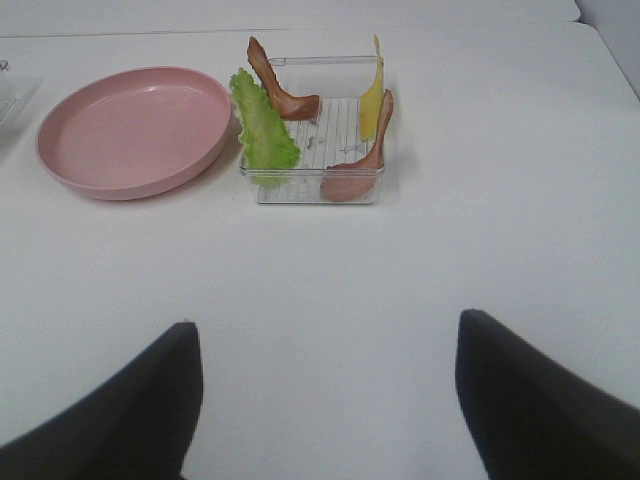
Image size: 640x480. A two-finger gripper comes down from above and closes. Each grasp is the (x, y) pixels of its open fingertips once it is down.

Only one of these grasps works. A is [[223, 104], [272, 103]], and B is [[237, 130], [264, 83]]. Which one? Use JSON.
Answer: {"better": "A", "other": "slips"}

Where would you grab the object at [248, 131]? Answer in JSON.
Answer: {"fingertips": [[332, 154], [333, 205]]}

